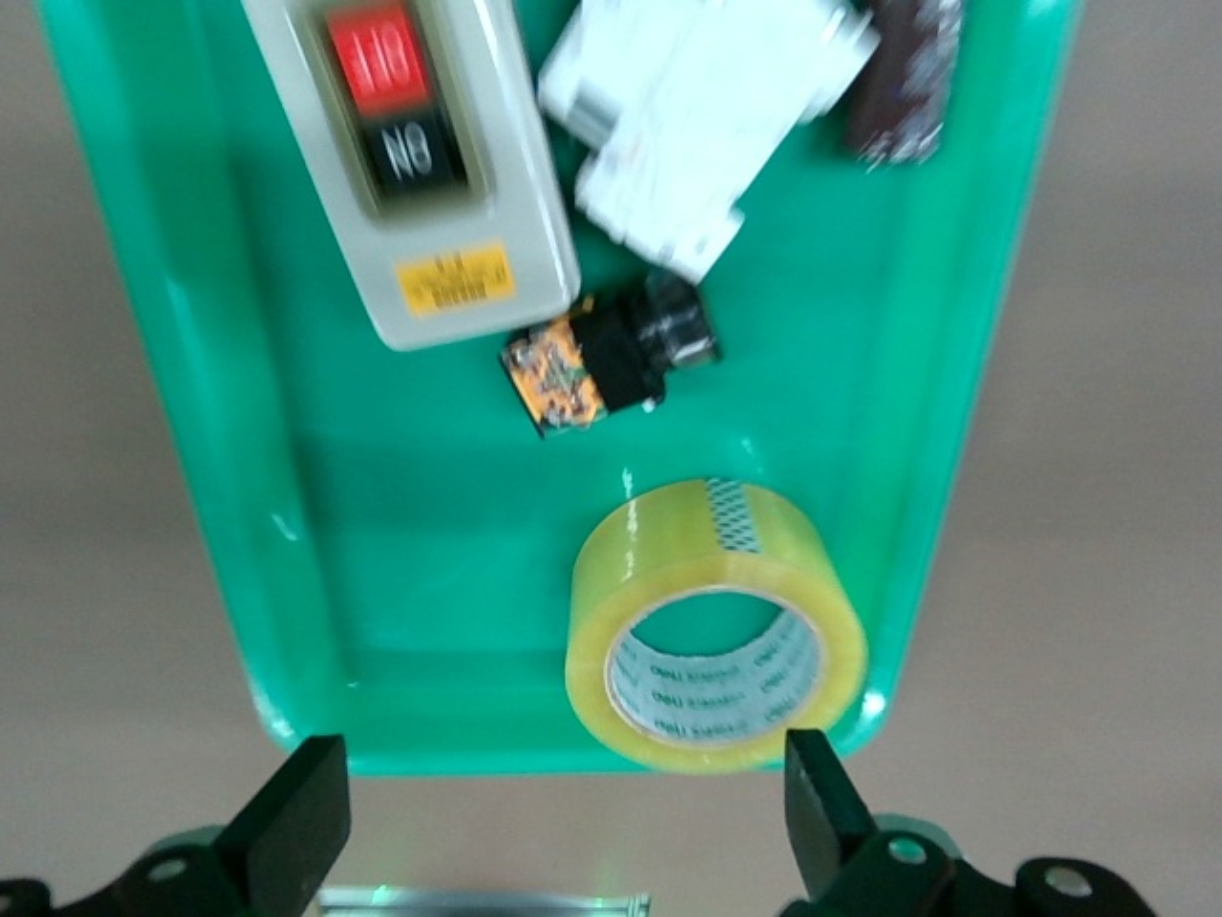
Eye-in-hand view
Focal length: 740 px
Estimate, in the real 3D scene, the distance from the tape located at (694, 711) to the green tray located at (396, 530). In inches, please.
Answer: 5.7 inches
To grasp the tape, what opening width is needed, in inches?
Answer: 4.2 inches
